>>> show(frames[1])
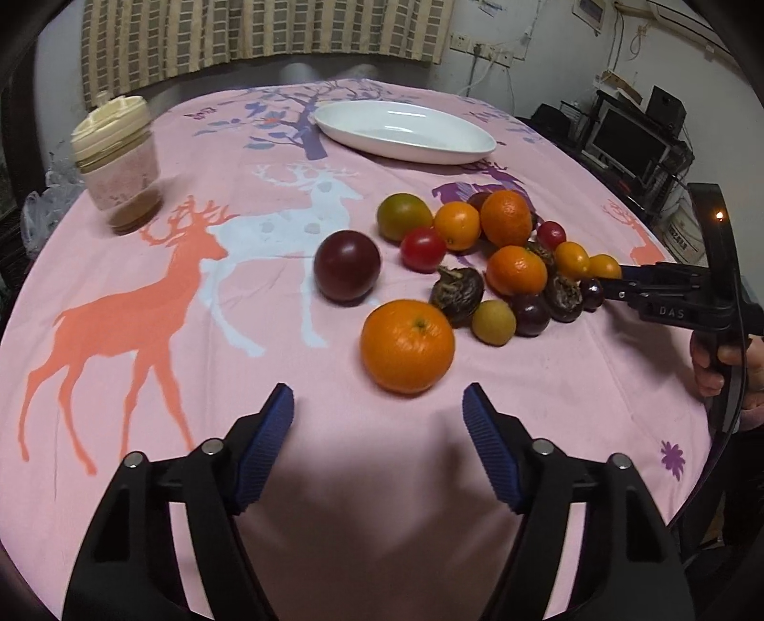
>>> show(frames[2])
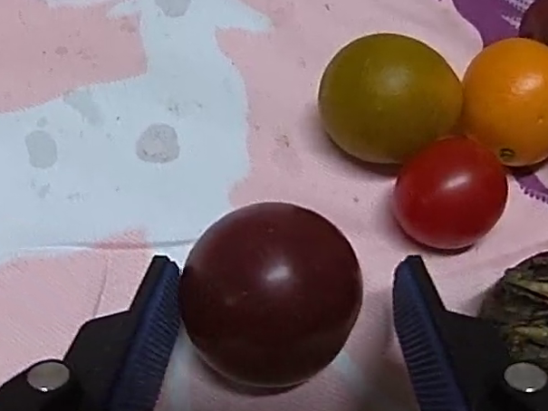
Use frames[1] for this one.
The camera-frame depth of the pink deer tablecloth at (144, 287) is 15.9 cm.
